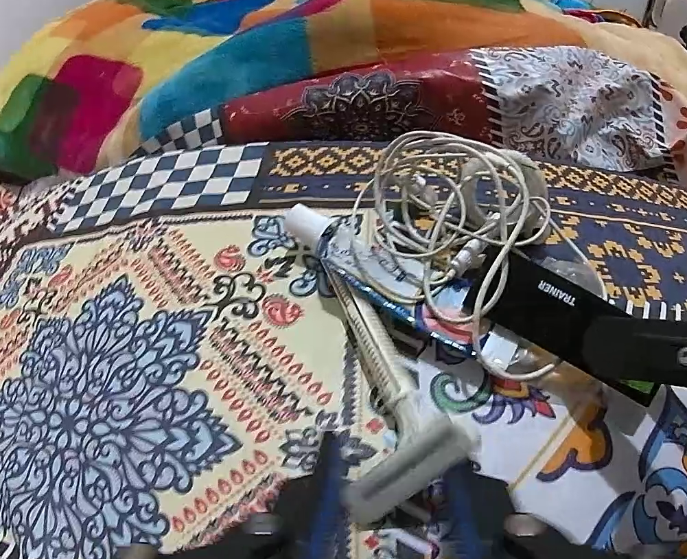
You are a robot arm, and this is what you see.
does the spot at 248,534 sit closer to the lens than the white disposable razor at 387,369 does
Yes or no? Yes
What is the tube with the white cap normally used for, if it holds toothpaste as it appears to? It is normally used for cleaning teeth with a toothbrush.
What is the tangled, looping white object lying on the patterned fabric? It is a tangled white cable.
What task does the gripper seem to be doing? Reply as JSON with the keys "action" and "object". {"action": "picking up or placing", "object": "razor"}
